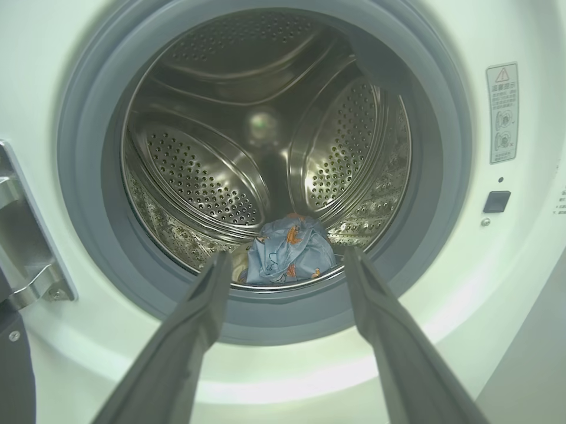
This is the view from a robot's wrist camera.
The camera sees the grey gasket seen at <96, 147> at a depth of 0.189 m.
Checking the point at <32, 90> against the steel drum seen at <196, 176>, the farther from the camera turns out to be the steel drum seen at <196, 176>.
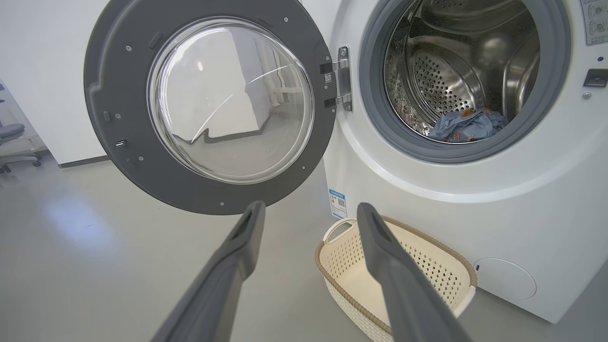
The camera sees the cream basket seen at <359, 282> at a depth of 0.560 m.
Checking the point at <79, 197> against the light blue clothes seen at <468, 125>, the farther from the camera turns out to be the point at <79, 197>.
